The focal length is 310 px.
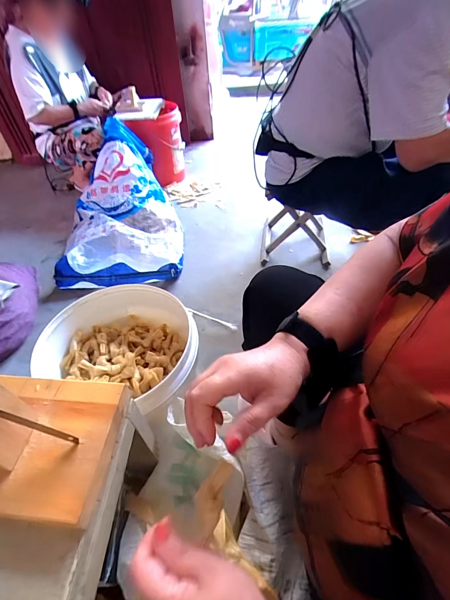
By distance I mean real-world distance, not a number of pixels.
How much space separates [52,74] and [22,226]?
708 mm

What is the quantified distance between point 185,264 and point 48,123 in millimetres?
980

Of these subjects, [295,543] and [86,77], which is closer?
[295,543]

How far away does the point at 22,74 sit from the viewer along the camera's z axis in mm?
1354

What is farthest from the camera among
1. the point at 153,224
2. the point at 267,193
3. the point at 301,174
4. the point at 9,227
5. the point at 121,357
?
the point at 9,227

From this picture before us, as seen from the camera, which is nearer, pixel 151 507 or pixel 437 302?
pixel 437 302

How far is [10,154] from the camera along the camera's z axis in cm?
209.2

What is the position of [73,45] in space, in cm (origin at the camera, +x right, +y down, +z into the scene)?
(-73.7, -124.4, 151.2)

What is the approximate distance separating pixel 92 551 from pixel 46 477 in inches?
3.58

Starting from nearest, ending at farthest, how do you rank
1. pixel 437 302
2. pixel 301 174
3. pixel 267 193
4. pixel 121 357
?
pixel 437 302 → pixel 121 357 → pixel 301 174 → pixel 267 193

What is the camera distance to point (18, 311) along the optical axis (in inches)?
38.80

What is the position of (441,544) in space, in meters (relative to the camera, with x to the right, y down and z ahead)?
(0.114, 0.129, 0.164)

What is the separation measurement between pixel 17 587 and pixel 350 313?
0.398 meters

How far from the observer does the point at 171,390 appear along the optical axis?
52.3 cm

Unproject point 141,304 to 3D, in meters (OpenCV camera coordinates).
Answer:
(-0.193, 0.011, 0.716)

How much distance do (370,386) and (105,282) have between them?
1.105 meters

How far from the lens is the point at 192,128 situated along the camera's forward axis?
210.6 cm

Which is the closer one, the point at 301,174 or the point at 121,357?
the point at 121,357

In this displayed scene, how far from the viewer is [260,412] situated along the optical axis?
27.0 cm

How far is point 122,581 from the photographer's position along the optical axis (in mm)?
445

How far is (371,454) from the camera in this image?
24.2 centimetres

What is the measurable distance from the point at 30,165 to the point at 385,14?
2.127 metres

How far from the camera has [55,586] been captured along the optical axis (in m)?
0.269
